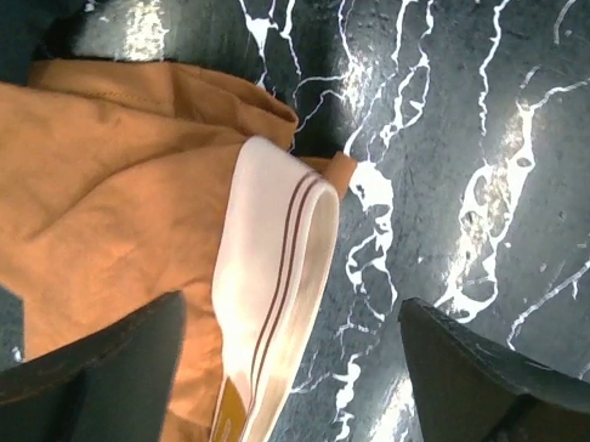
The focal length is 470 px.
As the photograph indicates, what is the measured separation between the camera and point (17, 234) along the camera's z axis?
0.162 metres

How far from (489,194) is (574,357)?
0.368ft

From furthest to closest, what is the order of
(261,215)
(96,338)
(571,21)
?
(571,21) → (261,215) → (96,338)

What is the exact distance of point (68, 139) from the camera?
0.154m

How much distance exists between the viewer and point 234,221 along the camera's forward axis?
159 mm

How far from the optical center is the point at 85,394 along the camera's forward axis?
81mm

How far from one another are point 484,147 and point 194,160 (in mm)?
112

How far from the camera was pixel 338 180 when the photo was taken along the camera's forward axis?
7.03 inches

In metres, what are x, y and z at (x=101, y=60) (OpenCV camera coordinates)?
(-0.066, -0.054, 0.162)

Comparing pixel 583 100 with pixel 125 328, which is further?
pixel 583 100

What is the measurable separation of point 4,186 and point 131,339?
0.088 m

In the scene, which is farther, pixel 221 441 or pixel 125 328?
pixel 221 441

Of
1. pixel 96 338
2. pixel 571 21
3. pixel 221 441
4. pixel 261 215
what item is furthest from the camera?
pixel 221 441

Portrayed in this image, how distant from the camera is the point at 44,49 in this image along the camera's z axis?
0.158 m

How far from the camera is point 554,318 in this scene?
0.227 meters

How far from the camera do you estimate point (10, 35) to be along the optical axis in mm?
134

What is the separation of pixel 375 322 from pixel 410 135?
88 millimetres

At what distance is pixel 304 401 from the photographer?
0.235m

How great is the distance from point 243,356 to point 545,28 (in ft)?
0.538

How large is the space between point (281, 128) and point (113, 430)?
0.359 ft

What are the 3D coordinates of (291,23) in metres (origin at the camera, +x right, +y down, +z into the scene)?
(-0.001, -0.067, 0.163)

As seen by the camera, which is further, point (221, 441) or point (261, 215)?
point (221, 441)

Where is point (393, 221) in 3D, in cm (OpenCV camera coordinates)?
(4.1, 0.0, 19.8)
